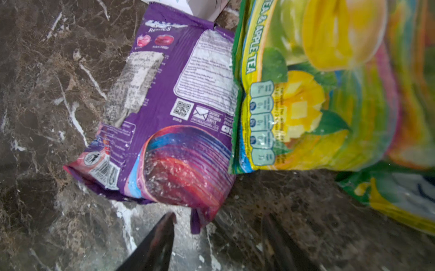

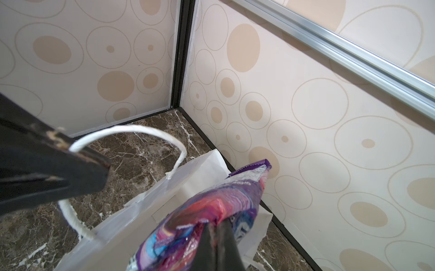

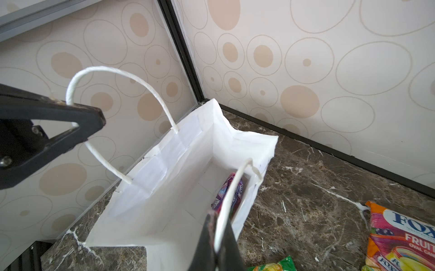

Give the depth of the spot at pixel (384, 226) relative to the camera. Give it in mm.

about 286 mm

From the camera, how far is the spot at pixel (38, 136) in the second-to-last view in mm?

about 68 mm

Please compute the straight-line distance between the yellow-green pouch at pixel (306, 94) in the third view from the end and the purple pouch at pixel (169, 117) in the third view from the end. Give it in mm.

about 77 mm

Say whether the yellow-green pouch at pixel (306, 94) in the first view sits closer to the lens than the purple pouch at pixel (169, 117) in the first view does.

yes

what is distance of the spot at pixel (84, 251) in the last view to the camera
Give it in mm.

about 417 mm

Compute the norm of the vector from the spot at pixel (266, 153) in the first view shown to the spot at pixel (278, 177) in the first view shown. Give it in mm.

about 41 mm

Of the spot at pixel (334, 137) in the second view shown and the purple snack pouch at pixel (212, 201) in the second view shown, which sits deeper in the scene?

the spot at pixel (334, 137) in the second view shown

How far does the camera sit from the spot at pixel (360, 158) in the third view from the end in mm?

about 64 mm

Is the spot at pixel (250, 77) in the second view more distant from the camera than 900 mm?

no

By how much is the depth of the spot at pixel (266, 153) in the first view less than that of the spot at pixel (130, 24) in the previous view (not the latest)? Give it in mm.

322 mm

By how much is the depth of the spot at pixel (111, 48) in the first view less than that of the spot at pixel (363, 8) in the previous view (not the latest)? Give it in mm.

63 mm

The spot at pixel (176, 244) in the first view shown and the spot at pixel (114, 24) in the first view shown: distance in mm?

about 226 mm

